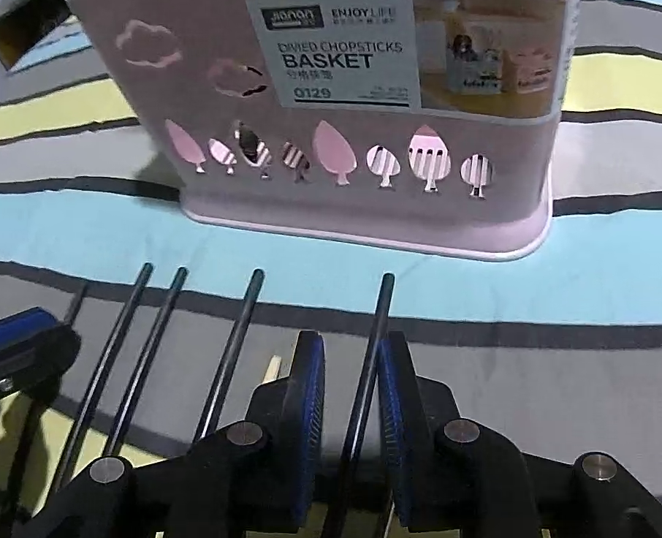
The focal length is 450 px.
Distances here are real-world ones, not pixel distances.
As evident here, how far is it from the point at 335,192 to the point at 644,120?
0.448ft

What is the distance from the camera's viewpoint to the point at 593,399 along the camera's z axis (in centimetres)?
10.6

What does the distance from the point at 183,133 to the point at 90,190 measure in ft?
0.314

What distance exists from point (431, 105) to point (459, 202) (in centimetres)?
3.7

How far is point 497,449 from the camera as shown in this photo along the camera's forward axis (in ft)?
0.240

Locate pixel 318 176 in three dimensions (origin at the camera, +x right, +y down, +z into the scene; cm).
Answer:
(-0.4, -2.9, 13.9)

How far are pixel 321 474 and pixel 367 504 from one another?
15 mm

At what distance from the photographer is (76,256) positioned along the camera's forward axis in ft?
0.595

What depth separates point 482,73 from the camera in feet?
0.287

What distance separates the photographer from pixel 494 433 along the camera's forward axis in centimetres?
7.8

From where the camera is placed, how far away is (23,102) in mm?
295

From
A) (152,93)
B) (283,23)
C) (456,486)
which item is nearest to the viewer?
(456,486)

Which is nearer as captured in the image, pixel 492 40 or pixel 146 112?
pixel 492 40

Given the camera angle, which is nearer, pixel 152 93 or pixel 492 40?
pixel 492 40

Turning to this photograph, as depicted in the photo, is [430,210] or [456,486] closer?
[456,486]

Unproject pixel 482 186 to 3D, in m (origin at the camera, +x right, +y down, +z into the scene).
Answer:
(0.043, -0.023, 0.120)

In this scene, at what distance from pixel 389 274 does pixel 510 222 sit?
4.2 centimetres

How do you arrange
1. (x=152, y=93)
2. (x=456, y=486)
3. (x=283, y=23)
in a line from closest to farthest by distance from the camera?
(x=456, y=486)
(x=283, y=23)
(x=152, y=93)

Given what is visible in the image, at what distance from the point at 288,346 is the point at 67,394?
0.091 metres

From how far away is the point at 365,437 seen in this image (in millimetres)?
119

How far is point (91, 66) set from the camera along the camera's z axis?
28.6cm

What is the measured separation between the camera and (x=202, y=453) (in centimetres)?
7.5

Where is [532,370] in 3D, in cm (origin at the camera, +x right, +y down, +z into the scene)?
(5.6, 3.0, 11.6)
